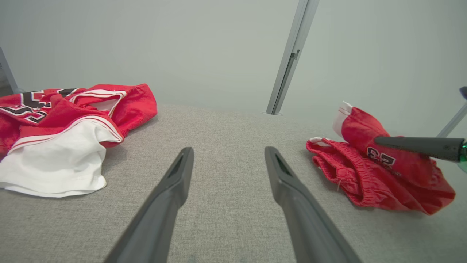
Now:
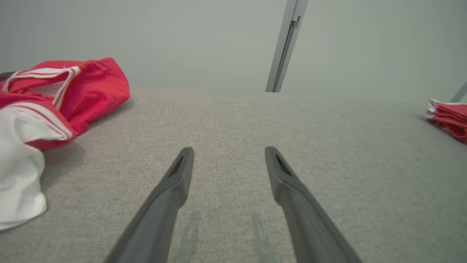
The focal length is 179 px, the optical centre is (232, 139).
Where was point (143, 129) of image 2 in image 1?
[166, 138]
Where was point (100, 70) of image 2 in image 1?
[138, 93]
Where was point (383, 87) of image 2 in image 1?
[375, 113]
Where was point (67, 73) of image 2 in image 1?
[118, 95]
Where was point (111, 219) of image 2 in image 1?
[147, 194]
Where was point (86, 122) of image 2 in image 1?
[127, 130]
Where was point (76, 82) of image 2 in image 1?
[122, 102]
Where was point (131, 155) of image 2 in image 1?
[158, 156]
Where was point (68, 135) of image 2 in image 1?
[121, 139]
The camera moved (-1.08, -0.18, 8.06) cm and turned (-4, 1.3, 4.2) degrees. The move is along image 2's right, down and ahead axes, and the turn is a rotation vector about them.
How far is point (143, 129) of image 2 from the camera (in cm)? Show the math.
In image 1: (166, 138)
Lens distortion: small
With the camera's turn undone = (166, 138) rotated by (4, -1.3, -4.2) degrees = (161, 130)
Disparity in x = 161 - 143 = 18 px
Pixels from centre = 161 - 232 = -71 px
Depth = (focal length * move right - pixels from centre * move ahead) / disparity = (179 * (-1.08) - (-71) * 8.06) / 18 = (-193.32 - (-572.26)) / 18 = 378.94 / 18 = 21.1 cm
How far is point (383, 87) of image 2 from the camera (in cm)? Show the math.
In image 1: (375, 113)
Lens distortion: too large to triangulate
Depth ~ 77.2 cm
